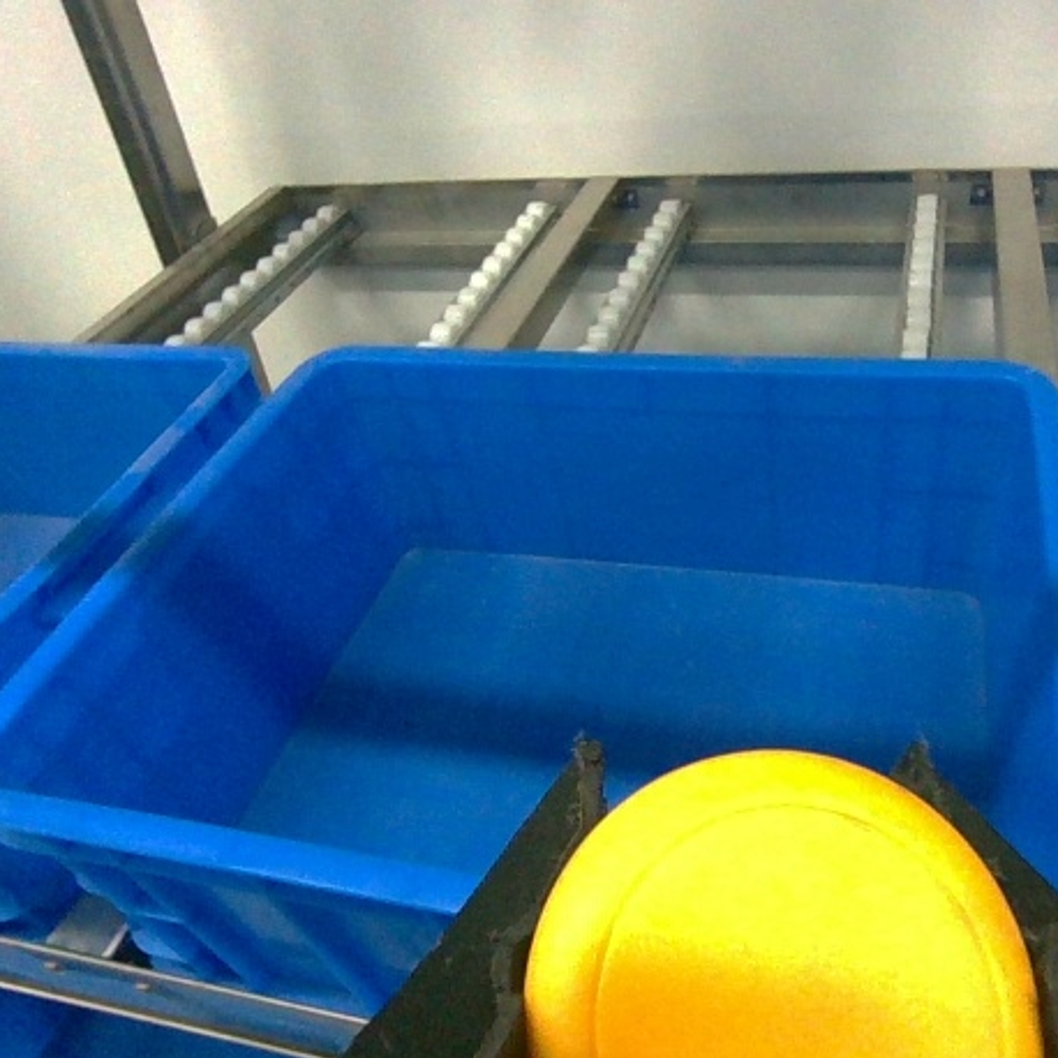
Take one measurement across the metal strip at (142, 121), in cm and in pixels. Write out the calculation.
Real span ~ 6.8 cm
Edges: (114, 132), (174, 109)
Span in pixels = sqrt((174 - 114)**2 + (132 - 109)**2) = 64 px
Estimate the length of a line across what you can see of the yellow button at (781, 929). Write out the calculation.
Real span ~ 3.5 cm
Edges: (539, 929), (1017, 929)
Span in pixels = 1017 - 539 = 478 px
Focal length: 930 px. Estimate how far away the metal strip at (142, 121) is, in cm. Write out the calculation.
Distance = focal length * real span / span in pixels = 930 * 6.8 / 64 = 98.8 cm
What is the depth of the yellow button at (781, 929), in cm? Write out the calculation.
Distance = focal length * real span / span in pixels = 930 * 3.5 / 478 = 6.8 cm
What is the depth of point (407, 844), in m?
0.496
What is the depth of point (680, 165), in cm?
105.6
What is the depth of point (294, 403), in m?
0.530
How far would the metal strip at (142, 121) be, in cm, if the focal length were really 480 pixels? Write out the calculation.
Distance = focal length * real span / span in pixels = 480 * 6.8 / 64 = 51.0 cm
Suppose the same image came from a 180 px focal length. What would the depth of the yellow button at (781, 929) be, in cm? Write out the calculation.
Distance = focal length * real span / span in pixels = 180 * 3.5 / 478 = 1.3 cm
